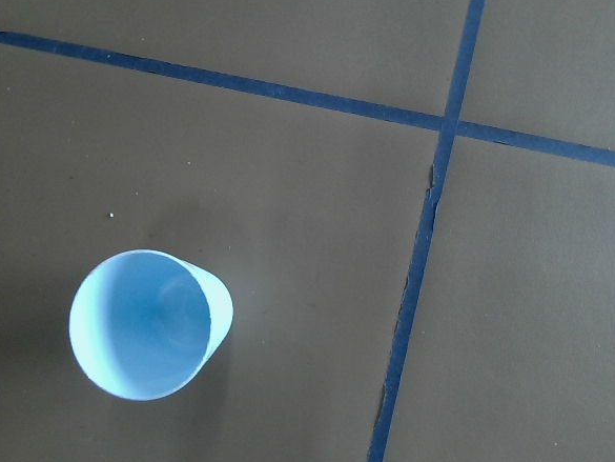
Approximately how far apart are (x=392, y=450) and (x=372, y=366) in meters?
0.056

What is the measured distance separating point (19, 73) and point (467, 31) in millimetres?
319

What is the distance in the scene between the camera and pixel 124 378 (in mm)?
265

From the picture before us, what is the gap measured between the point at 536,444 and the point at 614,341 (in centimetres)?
8.3

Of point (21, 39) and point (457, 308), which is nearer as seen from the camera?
point (457, 308)

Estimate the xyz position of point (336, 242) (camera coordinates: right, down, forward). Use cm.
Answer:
(2.0, 0.8, 32.8)

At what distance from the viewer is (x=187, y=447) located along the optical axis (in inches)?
12.92

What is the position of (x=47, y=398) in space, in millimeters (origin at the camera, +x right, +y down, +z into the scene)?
(-181, 116, 339)

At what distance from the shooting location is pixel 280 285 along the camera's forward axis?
329 millimetres

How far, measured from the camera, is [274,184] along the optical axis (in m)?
0.334

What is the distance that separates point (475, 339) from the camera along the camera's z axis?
316 mm

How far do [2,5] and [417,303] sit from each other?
1.206 feet

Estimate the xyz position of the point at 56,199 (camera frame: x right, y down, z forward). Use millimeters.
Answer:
(-178, -22, 347)

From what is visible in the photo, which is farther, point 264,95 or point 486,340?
point 264,95

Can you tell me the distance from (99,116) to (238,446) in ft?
0.817

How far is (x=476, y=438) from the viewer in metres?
0.312

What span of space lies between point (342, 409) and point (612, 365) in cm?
17.7

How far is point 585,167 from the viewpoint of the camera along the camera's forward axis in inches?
12.45

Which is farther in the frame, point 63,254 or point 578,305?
point 63,254

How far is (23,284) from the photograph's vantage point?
34.5 cm

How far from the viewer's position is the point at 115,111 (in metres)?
0.347
